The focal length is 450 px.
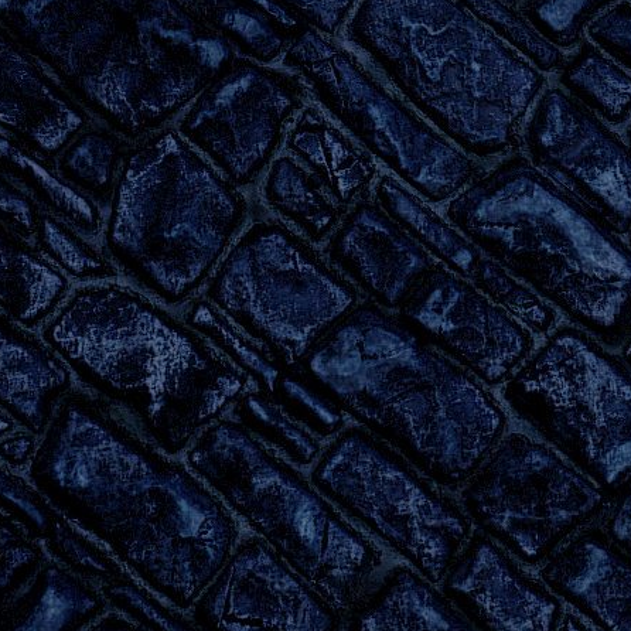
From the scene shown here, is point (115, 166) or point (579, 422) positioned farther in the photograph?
point (115, 166)

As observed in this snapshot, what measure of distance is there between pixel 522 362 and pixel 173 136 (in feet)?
8.30

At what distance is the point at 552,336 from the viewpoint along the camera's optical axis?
2.67 meters

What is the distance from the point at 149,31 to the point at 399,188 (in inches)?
70.5

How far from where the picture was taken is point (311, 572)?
2674 mm

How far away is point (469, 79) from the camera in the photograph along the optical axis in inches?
108

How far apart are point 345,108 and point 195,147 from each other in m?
0.95

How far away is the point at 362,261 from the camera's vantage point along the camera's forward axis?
8.97 feet

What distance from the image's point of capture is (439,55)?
2.76m

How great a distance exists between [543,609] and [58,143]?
399cm

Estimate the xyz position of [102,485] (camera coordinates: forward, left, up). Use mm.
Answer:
(2744, 1261, -1012)

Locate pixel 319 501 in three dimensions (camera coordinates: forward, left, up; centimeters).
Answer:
(269, -3, -110)

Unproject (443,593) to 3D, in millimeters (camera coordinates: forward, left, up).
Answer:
(2637, -755, -1629)

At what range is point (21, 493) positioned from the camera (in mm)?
2764

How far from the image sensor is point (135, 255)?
2794 mm

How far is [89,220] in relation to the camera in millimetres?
2813

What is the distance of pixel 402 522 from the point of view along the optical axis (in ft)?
8.73

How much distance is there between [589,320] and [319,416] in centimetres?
172

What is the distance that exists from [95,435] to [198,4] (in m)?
2.69
